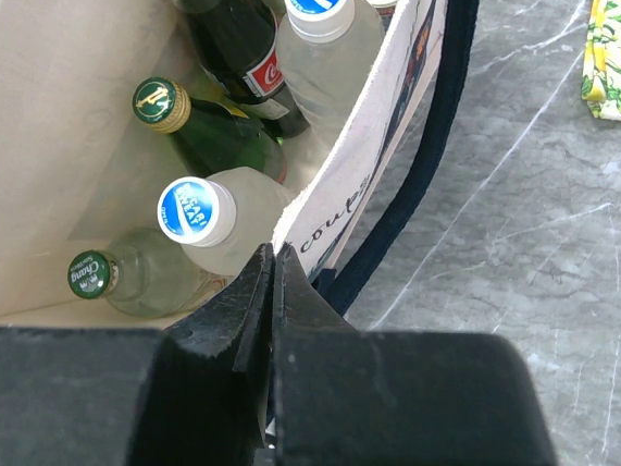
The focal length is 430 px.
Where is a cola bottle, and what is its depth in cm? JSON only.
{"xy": [233, 27], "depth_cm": 22.9}
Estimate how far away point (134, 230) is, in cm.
29.5
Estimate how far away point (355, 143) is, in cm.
13.6
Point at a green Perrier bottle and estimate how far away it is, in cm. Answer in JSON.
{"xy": [215, 136], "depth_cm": 26.7}
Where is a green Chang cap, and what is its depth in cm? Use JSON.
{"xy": [90, 272], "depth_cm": 23.8}
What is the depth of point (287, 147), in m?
0.393
